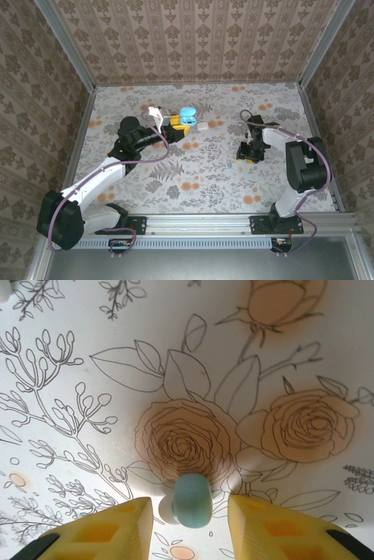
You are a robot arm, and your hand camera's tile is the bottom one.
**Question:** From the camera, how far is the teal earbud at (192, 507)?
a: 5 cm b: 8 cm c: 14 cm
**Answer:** b

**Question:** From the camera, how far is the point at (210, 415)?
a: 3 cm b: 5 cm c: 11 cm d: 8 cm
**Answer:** d

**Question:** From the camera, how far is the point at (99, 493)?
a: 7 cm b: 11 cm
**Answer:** b

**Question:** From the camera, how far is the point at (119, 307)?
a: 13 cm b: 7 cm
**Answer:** b

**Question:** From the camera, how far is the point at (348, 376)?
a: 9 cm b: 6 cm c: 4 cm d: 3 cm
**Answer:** b

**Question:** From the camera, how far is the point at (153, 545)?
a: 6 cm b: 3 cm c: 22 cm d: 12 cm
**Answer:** d

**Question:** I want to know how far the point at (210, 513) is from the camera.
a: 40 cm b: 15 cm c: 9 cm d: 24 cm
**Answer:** c

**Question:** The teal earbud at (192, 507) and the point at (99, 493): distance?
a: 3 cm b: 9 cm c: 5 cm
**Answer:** c

